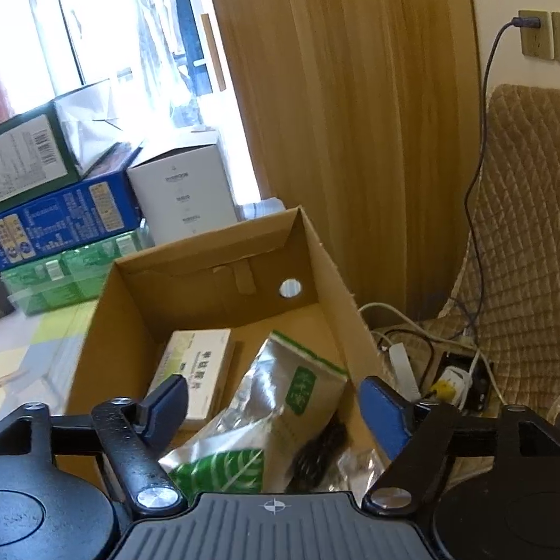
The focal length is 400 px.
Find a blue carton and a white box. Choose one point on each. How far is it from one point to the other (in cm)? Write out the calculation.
Blue carton: pixel (99, 206), depth ≈ 50.3 cm
White box: pixel (178, 177), depth ≈ 51.2 cm
Offset in the image plane ≈ 11.8 cm
Depth offset = 51.2 - 50.3 = 0.9 cm
Straight-line distance = sqrt(offset in the image plane^2 + depth offset^2) = sqrt(11.8^2 + 0.9^2) = 11.8 cm
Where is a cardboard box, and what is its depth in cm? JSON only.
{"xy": [46, 149], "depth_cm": 44.5}
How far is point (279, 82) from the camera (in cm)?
61.8
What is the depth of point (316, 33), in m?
0.575
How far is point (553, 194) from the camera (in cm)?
48.5
